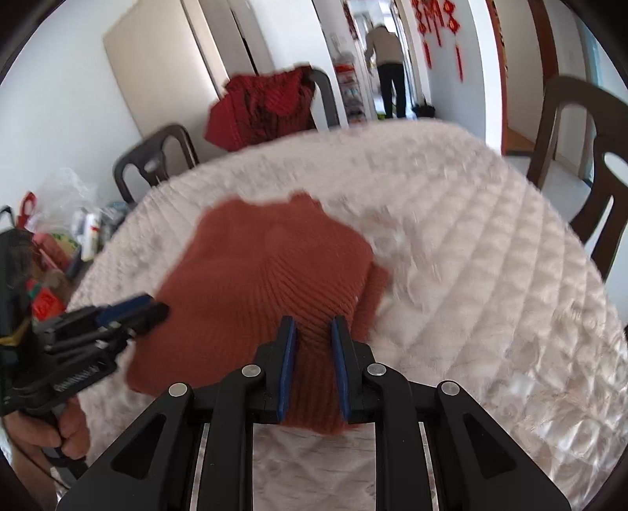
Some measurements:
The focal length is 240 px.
Question: depth of the spot at (391, 311)
Give it in mm.
Answer: 155 mm.

Question: I'd like to know the distance between the spot at (360, 391) and the spot at (127, 272). Give it in mm.
Answer: 397 mm.

Question: Find the distance between the spot at (360, 391) and the camera. Give it in mm.
Answer: 71 mm.

